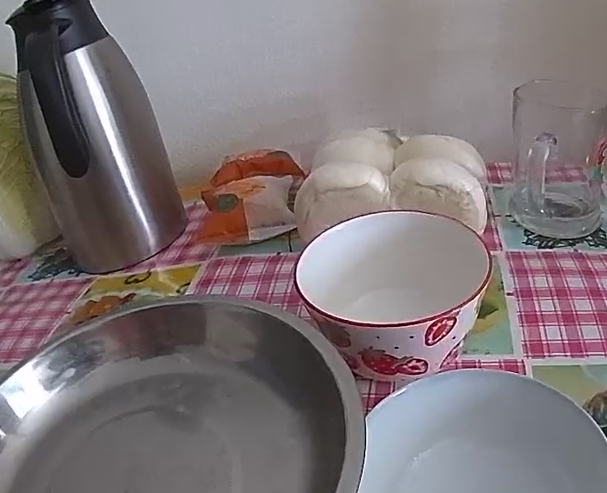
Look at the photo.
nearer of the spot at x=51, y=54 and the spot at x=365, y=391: the spot at x=365, y=391
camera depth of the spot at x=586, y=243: 409mm
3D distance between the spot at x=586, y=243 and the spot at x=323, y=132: 327mm
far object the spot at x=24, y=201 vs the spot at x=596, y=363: the spot at x=24, y=201
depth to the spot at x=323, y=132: 623mm
